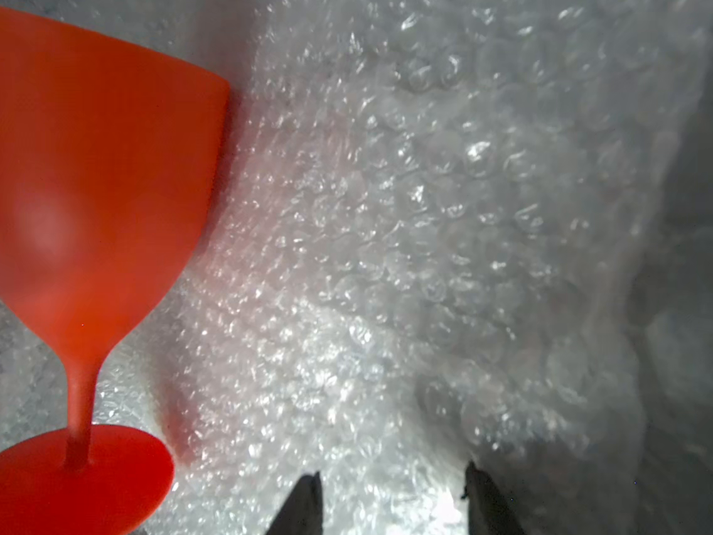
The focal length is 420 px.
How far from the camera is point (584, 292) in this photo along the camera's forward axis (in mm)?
76

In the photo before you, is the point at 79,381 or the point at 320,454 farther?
the point at 79,381

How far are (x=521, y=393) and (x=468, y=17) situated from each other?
0.078 metres

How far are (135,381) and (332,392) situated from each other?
16.0cm

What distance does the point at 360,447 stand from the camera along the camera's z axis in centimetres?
11.9

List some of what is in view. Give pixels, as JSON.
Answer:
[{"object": "bare red wine glass", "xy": [75, 152]}]

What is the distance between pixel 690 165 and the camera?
0.209 feet

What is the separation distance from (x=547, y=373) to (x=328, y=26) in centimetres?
10.9

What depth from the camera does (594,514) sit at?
0.244 feet

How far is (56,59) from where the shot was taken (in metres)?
0.126

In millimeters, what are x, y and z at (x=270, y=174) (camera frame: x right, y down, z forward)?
(-29, -30, 148)

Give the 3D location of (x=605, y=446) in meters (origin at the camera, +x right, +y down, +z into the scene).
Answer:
(0.046, 0.031, 0.073)

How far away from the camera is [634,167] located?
70mm

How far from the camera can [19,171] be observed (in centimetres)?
13.1

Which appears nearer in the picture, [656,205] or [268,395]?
[656,205]

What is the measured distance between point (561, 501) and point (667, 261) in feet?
0.154

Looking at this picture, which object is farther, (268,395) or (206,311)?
(206,311)

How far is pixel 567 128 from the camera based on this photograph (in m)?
0.078
